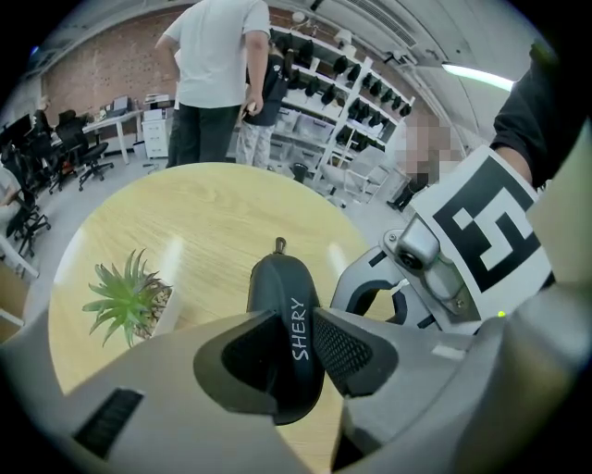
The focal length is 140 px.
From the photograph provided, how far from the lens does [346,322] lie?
72mm

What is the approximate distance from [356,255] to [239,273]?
0.694ft

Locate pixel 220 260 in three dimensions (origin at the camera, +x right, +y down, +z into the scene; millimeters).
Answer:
(-99, 30, 172)

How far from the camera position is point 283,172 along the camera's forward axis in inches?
77.50

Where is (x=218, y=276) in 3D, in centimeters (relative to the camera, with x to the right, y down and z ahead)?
(-9.5, 4.8, 15.9)

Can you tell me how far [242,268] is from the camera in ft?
0.58

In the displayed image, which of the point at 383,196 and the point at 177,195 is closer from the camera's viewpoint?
the point at 177,195

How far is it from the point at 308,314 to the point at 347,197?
2384 millimetres

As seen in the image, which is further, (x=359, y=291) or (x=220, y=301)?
(x=220, y=301)

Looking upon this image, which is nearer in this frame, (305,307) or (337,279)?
(305,307)

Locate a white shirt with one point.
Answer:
(217, 75)

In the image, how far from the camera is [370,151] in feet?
4.80

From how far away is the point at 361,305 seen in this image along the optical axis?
12.6cm

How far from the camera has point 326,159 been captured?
202.5 centimetres

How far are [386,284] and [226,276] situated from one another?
0.17 metres

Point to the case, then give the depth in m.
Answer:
(282, 301), 0.113 m

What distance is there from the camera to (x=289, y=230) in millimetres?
246

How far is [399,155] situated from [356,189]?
1.75 metres

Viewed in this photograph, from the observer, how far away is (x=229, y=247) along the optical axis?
0.19 metres
